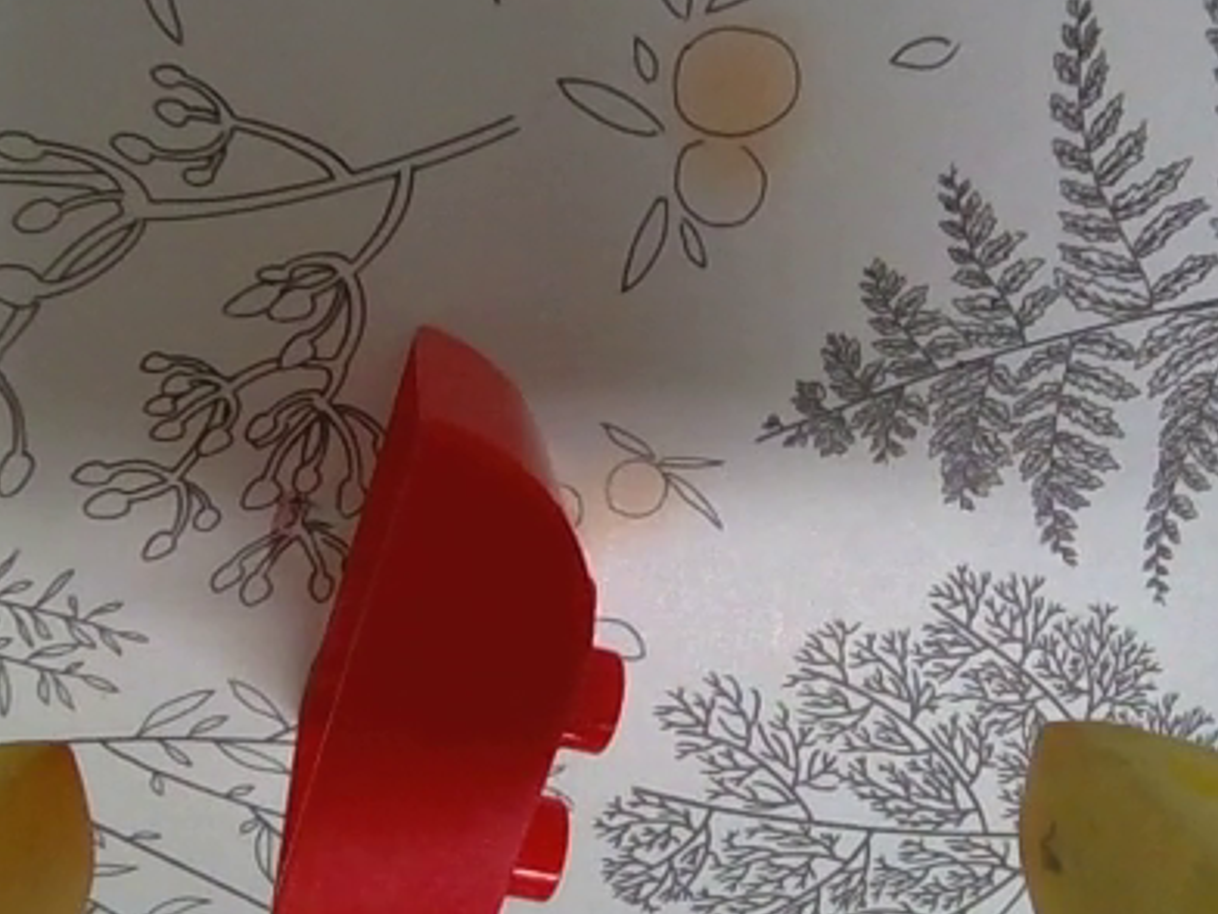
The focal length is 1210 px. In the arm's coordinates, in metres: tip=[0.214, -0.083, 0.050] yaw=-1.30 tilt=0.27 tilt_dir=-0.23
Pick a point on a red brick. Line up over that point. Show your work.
Red brick: pixel (445, 660)
Where the gripper would land: (543, 744)
Offset right in the image ≈ -0.008 m
Offset up in the image ≈ 0.008 m
Image right, in the arm's axes = (cos(yaw), sin(yaw)) = (cos(-1.30), sin(-1.30)) = (0.267, -0.964)
Image up, in the arm's axes = (-sin(yaw), cos(yaw)) = (0.964, 0.267)
Move = offset right × image right + offset up × image up = -0.008 × (0.267, -0.964) + 0.008 × (0.964, 0.267) = (0.006, 0.010) m
Target = tip + move = (0.214, -0.083) + (0.006, 0.010) = (0.220, -0.073) m
Length of the move = √(0.006² + 0.010²) = 0.012 m
Already lined up (within 0.02 m)? 0.012 < 0.02, so yes
